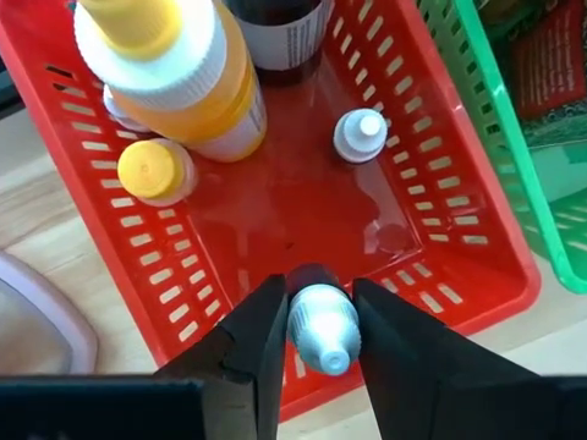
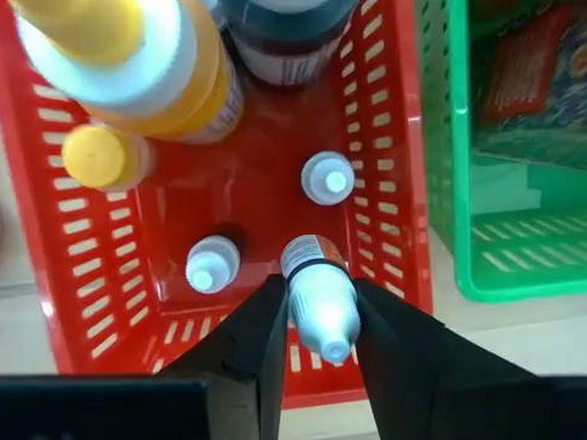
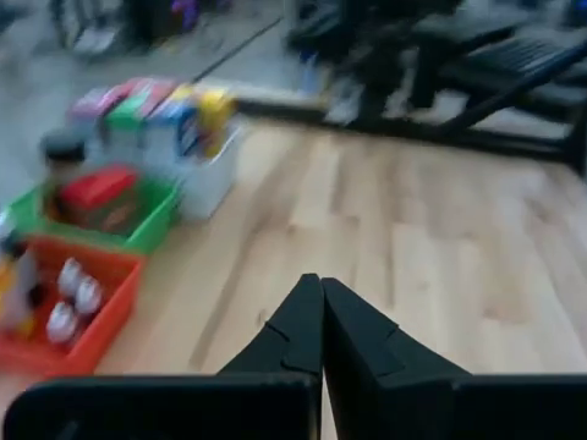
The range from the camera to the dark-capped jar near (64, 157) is 35.2 centimetres.
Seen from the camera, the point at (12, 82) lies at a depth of 239.5 centimetres.
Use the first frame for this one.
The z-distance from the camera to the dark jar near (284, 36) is 11.9 centimetres.
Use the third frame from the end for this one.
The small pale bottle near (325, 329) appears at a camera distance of 8.2 centimetres.
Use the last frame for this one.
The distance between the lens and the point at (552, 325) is 33.3 centimetres.
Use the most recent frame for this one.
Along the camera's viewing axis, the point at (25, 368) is 26.9 centimetres out.
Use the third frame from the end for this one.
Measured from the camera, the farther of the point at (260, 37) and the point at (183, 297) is the point at (183, 297).
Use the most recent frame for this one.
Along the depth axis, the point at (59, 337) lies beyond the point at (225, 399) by 25.9 centimetres.
